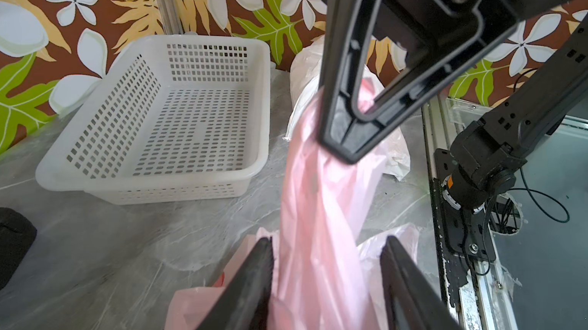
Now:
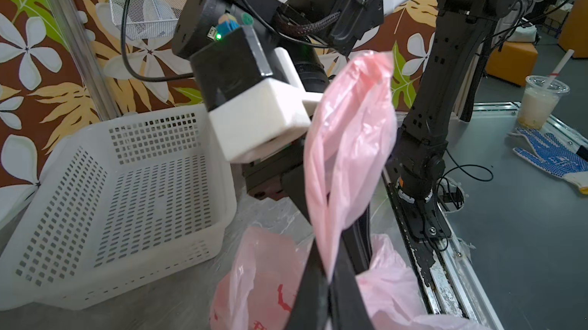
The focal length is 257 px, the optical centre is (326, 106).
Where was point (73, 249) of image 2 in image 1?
[119, 149]
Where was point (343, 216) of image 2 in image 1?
moved
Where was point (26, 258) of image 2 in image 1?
[77, 147]
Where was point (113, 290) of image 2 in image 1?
[145, 198]
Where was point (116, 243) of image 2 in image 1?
[157, 154]
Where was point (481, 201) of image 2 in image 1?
[543, 233]
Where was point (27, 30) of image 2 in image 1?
out of view
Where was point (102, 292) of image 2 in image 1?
[135, 196]
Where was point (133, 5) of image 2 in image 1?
out of view
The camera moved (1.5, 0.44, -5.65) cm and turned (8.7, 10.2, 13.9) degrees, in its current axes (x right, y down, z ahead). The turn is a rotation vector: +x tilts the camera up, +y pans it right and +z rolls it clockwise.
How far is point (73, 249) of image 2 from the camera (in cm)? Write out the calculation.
Same point in image 1: (119, 149)
Lens distortion: small, but non-square pixels can throw off triangulation
Estimated depth ≈ 38.9 cm
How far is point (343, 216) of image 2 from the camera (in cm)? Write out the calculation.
Same point in image 1: it moved, so can't triangulate
Estimated depth ≈ 7.9 cm
